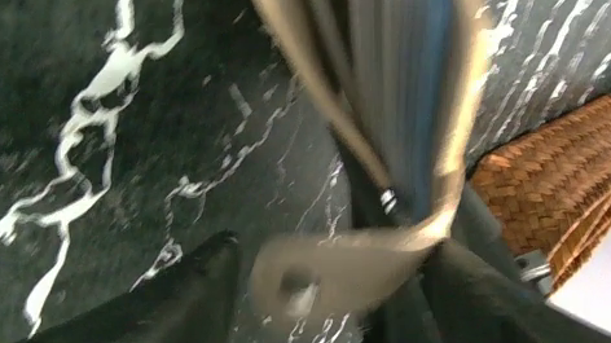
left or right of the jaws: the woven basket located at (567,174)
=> Right, no doubt.
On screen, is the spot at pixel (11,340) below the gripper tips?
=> Yes.
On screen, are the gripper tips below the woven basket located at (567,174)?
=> Yes.
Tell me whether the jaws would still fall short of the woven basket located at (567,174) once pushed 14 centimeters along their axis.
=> yes
